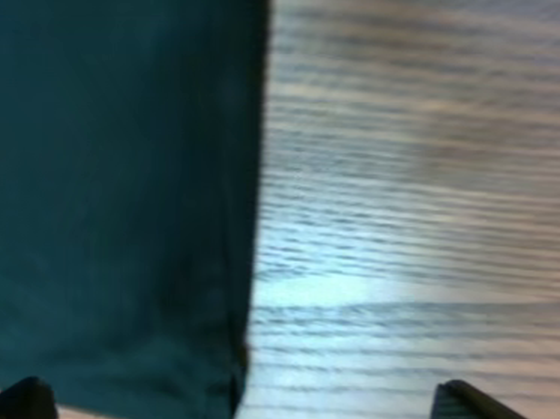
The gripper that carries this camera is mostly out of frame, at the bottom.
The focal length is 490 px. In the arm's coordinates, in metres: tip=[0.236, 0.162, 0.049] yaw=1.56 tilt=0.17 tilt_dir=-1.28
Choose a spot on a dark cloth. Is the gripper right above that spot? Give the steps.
Dark cloth: pixel (14, 105)
Going straight down, the gripper lands at: (276, 251)
Offset right in the image ≈ -0.078 m
Offset up in the image ≈ 0.041 m
Image right, in the arm's axes = (cos(yaw), sin(yaw)) = (cos(1.56), sin(1.56)) = (0.011, 1.000)
Image up, in the arm's axes = (-sin(yaw), cos(yaw)) = (-1.000, 0.011)
Move = offset right × image right + offset up × image up = -0.078 × (0.011, 1.000) + 0.041 × (-1.000, 0.011) = (-0.042, -0.078) m
Target = tip + move = (0.236, 0.162) + (-0.042, -0.078) = (0.194, 0.084) m
Length of the move = √((-0.042)² + (-0.078)²) = 0.089 m
Lined up (within 0.02 m)? 0.089 ≥ 0.02, so no
